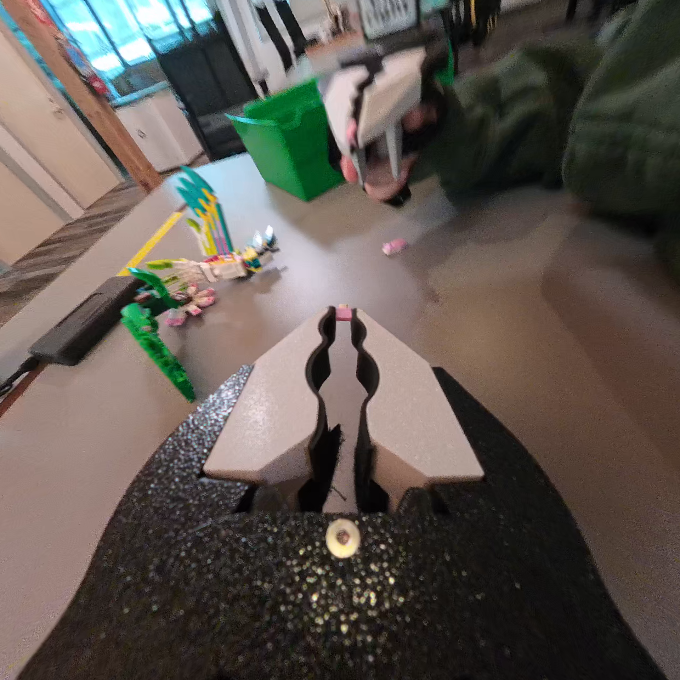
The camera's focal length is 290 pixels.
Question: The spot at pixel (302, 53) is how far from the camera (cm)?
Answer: 269.2 cm

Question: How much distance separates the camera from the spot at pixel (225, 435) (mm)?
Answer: 72 mm

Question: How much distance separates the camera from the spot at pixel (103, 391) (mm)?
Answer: 265 mm

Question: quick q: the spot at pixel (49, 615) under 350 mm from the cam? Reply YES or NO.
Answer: YES

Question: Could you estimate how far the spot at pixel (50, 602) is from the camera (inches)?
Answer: 6.3 in

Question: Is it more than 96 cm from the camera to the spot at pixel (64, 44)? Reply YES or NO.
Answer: YES

